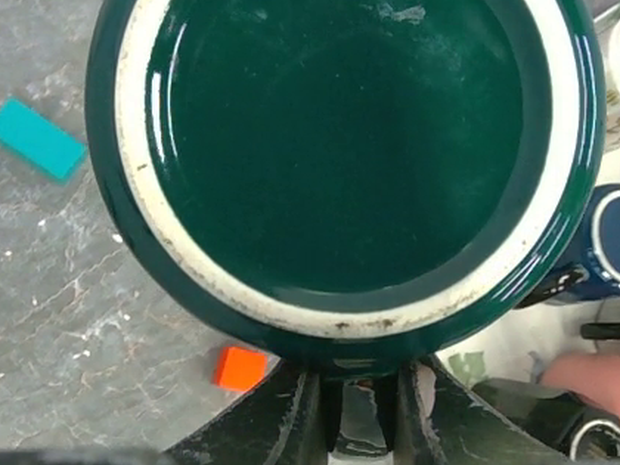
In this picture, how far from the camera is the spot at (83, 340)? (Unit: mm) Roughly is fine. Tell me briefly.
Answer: The spot at (83, 340) sits 403mm from the camera.
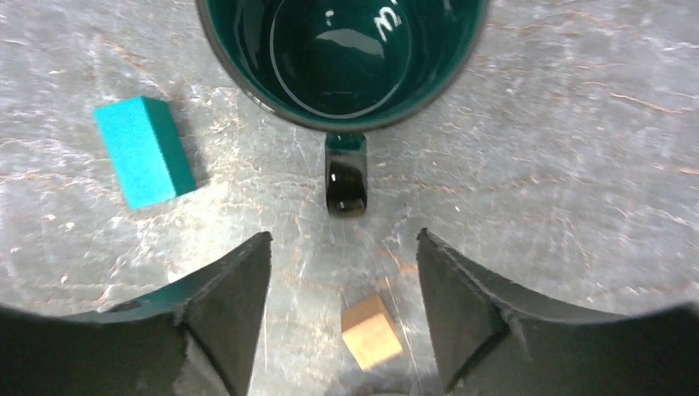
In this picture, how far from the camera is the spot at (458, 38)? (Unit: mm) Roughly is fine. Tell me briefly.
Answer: The spot at (458, 38) sits 113mm from the camera.
